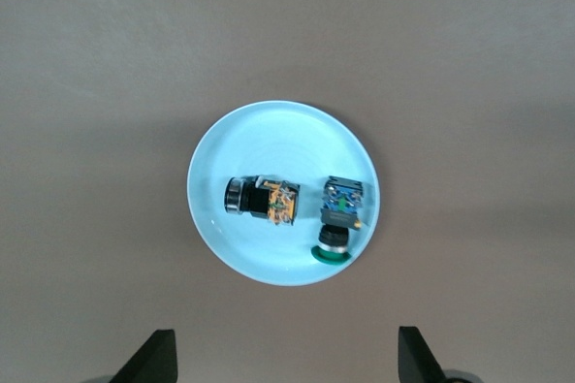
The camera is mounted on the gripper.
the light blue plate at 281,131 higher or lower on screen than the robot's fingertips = Higher
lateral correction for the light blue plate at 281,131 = Left
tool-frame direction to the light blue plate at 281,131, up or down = Up
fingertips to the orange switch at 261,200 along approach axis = 19 cm
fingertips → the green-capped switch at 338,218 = 19 cm
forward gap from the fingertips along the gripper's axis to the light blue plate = 20 cm
